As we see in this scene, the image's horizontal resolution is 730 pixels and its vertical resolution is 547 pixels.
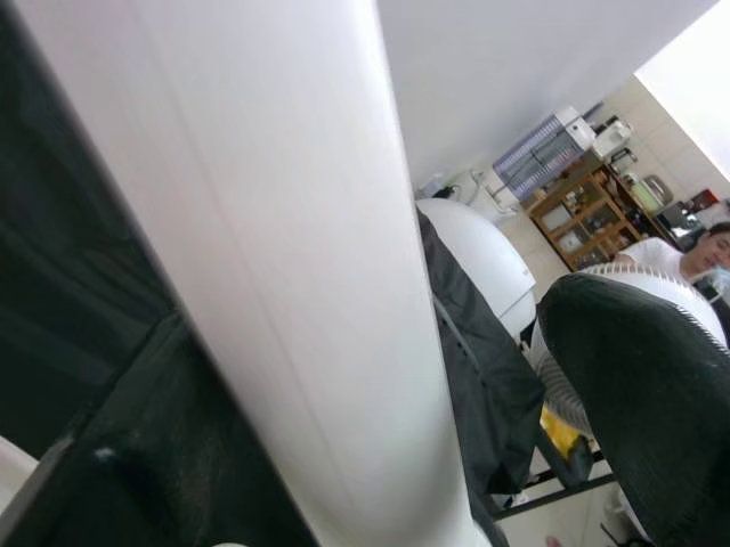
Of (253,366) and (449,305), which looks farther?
(449,305)

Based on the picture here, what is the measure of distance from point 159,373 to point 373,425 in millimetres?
31

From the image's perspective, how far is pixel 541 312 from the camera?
0.10 metres

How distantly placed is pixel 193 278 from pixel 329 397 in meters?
0.03

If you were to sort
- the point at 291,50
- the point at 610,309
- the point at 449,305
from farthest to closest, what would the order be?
the point at 449,305 > the point at 610,309 > the point at 291,50

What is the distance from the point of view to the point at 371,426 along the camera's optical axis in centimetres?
7.0

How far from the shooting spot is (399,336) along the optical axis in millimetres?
67

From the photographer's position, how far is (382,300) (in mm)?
64

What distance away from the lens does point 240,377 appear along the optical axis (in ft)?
0.21

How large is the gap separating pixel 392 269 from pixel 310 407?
0.02 metres

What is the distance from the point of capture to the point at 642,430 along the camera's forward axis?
6.8cm

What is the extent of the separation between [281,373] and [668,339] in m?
0.05

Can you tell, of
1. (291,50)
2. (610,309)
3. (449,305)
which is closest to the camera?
(291,50)

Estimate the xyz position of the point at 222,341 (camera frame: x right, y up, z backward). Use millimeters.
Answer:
(-20, -10, -64)

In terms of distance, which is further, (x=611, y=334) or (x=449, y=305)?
(x=449, y=305)

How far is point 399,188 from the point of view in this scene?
62 mm

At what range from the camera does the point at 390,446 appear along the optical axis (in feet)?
0.24

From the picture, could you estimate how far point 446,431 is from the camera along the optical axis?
0.08 metres

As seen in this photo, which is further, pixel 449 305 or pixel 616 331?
pixel 449 305

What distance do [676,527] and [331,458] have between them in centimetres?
4.9

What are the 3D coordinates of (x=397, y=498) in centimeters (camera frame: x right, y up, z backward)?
(0.5, -3.9, -8.0)

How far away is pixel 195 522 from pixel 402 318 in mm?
40

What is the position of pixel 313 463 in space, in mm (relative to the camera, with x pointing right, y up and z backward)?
(-9, -31, -73)
